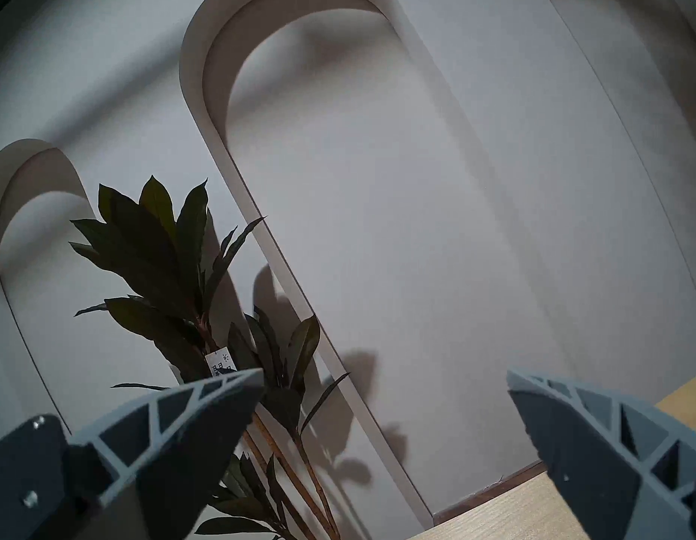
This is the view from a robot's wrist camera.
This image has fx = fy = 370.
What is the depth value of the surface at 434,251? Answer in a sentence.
In camera coordinates, the surface at 434,251 has a depth of 1.35 m.
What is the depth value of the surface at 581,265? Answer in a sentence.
In camera coordinates, the surface at 581,265 has a depth of 1.12 m.
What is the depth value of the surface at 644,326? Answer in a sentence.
In camera coordinates, the surface at 644,326 has a depth of 1.10 m.
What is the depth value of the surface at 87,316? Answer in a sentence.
In camera coordinates, the surface at 87,316 has a depth of 1.49 m.
